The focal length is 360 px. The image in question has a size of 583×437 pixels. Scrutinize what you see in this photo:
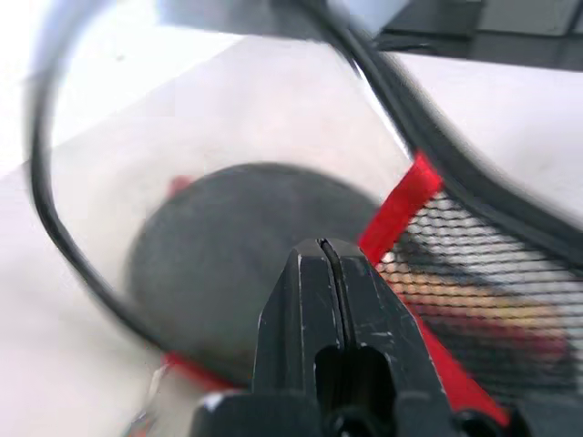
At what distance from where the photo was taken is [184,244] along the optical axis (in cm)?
24.7

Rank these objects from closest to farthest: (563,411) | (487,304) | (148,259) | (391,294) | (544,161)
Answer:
(563,411)
(391,294)
(487,304)
(148,259)
(544,161)

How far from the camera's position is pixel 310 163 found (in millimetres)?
339

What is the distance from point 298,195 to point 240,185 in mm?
51

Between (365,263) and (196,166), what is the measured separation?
29.6 centimetres

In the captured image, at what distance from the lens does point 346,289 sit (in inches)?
2.73

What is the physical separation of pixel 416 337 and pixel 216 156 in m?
0.324

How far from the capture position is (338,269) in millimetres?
75

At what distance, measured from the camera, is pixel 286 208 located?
0.276 m

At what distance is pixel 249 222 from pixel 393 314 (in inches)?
8.09

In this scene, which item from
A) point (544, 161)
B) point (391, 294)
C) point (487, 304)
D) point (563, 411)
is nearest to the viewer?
point (563, 411)

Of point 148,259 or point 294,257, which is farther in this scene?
point 148,259

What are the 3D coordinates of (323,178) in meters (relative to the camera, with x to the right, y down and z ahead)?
(0.028, -0.037, 0.308)

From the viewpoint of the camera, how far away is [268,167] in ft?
1.055

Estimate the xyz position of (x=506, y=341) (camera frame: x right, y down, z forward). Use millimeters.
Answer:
(105, 59, 173)

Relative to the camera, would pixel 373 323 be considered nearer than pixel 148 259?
Yes

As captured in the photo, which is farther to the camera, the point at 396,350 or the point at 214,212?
the point at 214,212

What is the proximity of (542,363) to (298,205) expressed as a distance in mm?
179

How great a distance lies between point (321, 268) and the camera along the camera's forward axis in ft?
0.244

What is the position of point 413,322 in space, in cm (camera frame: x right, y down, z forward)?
(2.2, 1.9, 6.5)

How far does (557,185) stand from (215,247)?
279 mm

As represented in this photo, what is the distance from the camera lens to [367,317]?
0.064 metres

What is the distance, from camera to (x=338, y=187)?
0.299m
